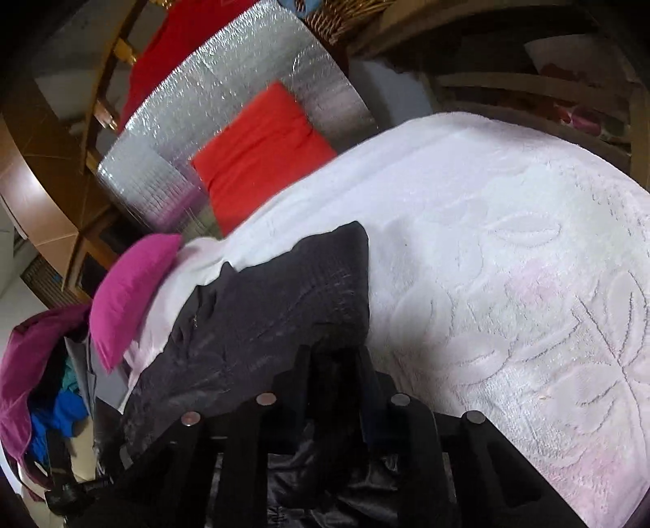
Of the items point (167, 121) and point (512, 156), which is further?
point (167, 121)

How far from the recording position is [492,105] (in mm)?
454

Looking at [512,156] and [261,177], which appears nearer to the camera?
[512,156]

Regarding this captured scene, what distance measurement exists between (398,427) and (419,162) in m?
0.32

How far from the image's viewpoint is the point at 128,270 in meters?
0.45

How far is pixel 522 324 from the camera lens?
11.5 centimetres

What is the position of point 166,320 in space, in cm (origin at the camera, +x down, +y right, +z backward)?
(8.5, -38.5, -49.7)

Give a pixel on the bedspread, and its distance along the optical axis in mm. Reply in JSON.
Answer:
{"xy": [507, 252], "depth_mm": 148}

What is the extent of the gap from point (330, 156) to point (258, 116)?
0.28 meters

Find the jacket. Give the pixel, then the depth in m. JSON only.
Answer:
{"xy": [264, 308], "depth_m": 0.221}

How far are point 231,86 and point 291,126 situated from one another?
0.965ft

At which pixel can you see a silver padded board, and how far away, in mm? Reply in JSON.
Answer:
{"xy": [228, 118], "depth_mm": 644}

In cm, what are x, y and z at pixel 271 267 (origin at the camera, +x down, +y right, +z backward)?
(-1.9, -6.3, -27.1)

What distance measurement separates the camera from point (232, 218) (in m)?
0.64

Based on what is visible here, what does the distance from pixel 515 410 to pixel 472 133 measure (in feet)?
1.16

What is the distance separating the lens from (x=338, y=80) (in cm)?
60.0

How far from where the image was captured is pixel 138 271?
0.45 meters

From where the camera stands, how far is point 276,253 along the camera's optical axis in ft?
1.13

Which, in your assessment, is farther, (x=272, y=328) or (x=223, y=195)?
(x=223, y=195)

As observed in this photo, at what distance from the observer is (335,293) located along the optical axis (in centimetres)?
16.5
